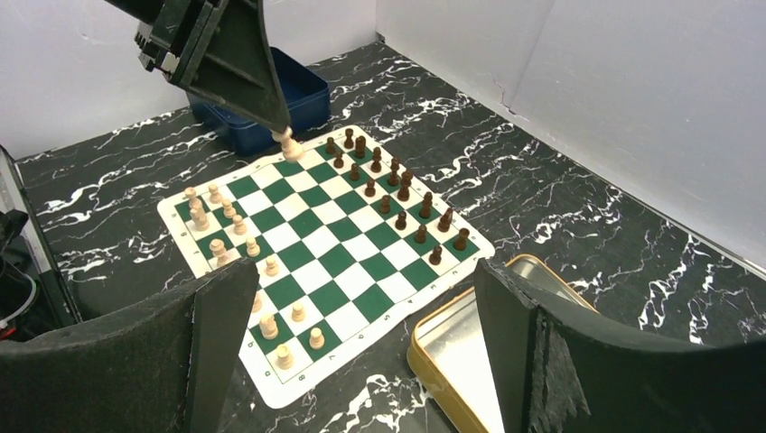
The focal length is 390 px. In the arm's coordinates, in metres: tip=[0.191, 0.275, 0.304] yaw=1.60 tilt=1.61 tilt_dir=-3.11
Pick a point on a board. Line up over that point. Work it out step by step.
Board: pixel (358, 271)
Where the gripper would land: below the picture
Offset right in the picture ≈ -0.006 m
Offset up in the picture ≈ 0.194 m
Picture right, in the arm's axes = (cos(yaw), sin(yaw)) = (cos(1.60), sin(1.60)) = (-0.029, 1.000)
Picture up, in the arm's axes = (-sin(yaw), cos(yaw)) = (-1.000, -0.029)
Move = offset right × picture right + offset up × picture up = -0.006 × (-0.029, 1.000) + 0.194 × (-1.000, -0.029) = (-0.194, -0.012) m
Target = tip + move = (0.191, 0.275) + (-0.194, -0.012) = (-0.003, 0.263) m
Distance to move = √((-0.194)² + (-0.012)²) = 0.194 m
Lined up already (within 0.02 m)? 0.194 ≥ 0.02, so no
